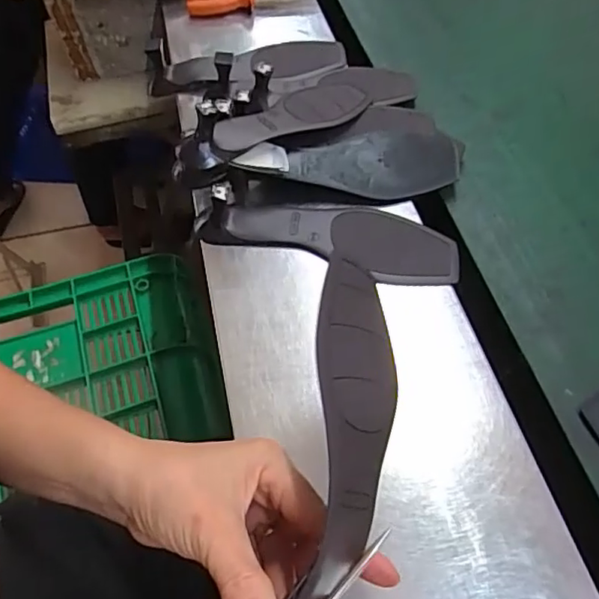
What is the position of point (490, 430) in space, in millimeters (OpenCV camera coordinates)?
(135, 93, 392)

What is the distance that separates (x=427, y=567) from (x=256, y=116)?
40.3 cm

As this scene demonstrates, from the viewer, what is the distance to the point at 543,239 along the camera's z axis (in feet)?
1.657

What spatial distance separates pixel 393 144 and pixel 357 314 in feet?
0.930

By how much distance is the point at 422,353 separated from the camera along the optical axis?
1.408ft

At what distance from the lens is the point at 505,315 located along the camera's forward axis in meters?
0.470

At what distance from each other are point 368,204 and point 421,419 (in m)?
0.211

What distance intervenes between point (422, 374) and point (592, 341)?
5.94 inches

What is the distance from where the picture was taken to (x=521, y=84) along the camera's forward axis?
62.6 cm

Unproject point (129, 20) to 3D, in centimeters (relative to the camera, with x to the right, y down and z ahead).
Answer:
(-23.9, -39.3, 79.6)

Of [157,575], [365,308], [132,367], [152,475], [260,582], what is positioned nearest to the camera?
[260,582]

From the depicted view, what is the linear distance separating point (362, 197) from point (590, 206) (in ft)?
0.718

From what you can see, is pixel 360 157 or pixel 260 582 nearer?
pixel 260 582

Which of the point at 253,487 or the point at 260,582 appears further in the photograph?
the point at 253,487

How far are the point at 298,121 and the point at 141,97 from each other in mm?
406

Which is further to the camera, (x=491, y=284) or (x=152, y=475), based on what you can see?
(x=491, y=284)

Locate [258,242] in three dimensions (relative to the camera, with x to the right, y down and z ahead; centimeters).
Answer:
(-3.6, -5.0, 49.7)

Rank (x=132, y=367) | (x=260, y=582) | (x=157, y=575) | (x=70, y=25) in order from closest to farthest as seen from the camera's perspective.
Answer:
(x=260, y=582) < (x=157, y=575) < (x=132, y=367) < (x=70, y=25)

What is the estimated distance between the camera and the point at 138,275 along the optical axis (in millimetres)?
764

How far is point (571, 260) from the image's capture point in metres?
0.498

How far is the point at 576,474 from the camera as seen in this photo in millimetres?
398

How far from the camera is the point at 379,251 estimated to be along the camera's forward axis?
1.572 feet

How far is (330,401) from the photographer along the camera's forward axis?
0.868 feet
